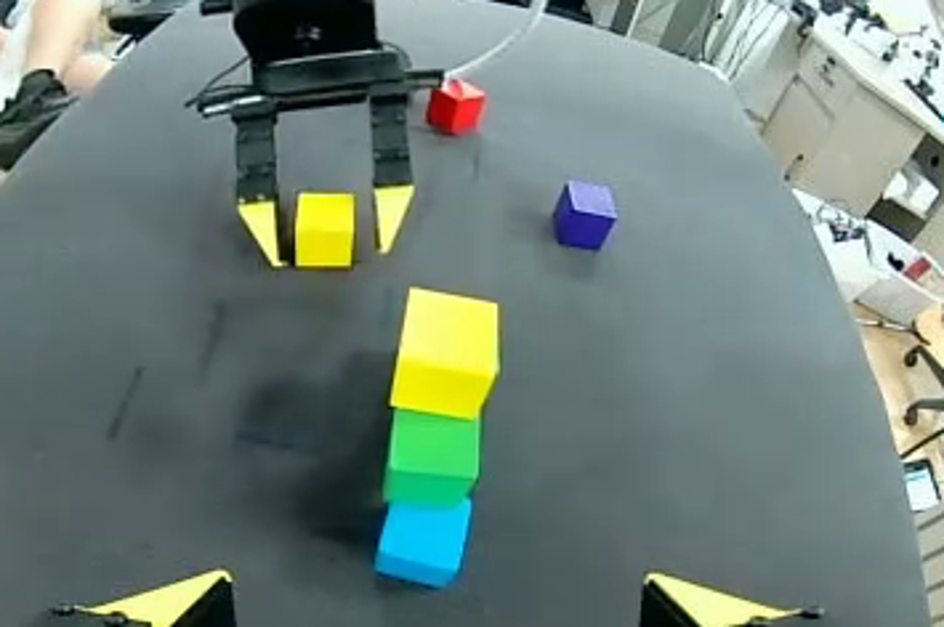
Question: Rebuilding this photo as paper cutout layers, should the end blue cube at (424, 540) be placed behind the red cube at (453, 107)?
Answer: no

Question: Suppose a lens blur is added that grows stronger with distance from the camera. Which of the red cube at (453, 107) or the end blue cube at (424, 540) would be more blurred?
Answer: the red cube

Question: If x were measured rightward from the left edge, which of the yellow plastic cube at (323, 213) and the image centre would have the higher x, the object or the centre?
Answer: the centre

Question: Should a rope on the yellow plastic cube at (323, 213) be pulled rightwards to centre it in the frame?
Answer: yes

